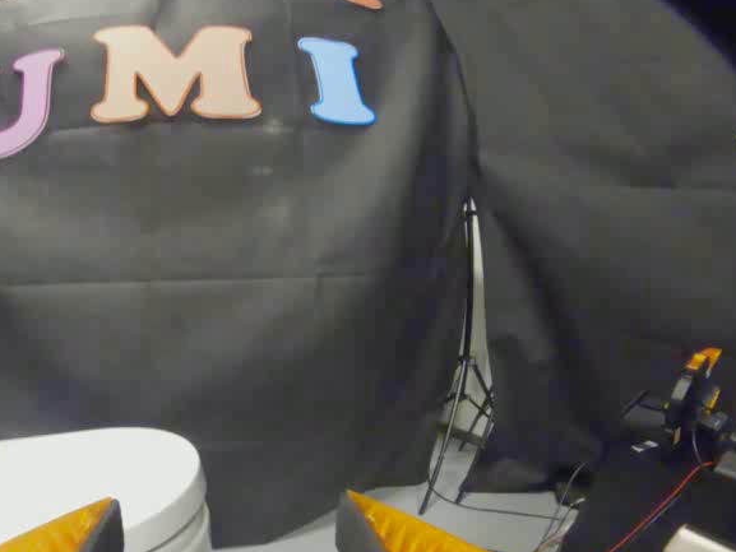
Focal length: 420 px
**From the camera, how far is the black cloth wall at (197, 291)?
A. 759 mm
B. 404 mm**
A.

**Identify whichever of the point at (504, 293) and the point at (345, 207) lies farther from the camera.
A. the point at (345, 207)
B. the point at (504, 293)**
B.

**the depth at the point at (336, 444)?
A. 523 mm
B. 877 mm
C. 1472 mm
D. 2468 mm**
B.

**Of the two, the point at (248, 282) and the point at (396, 241), which one is farther back?
A. the point at (248, 282)
B. the point at (396, 241)**
B.

**Give the depth of the point at (242, 319) relative to the camera.
A. 789 mm
B. 549 mm**
A.

**Range to the point at (338, 347)?
A. 874 mm
B. 547 mm
C. 1397 mm**
A.

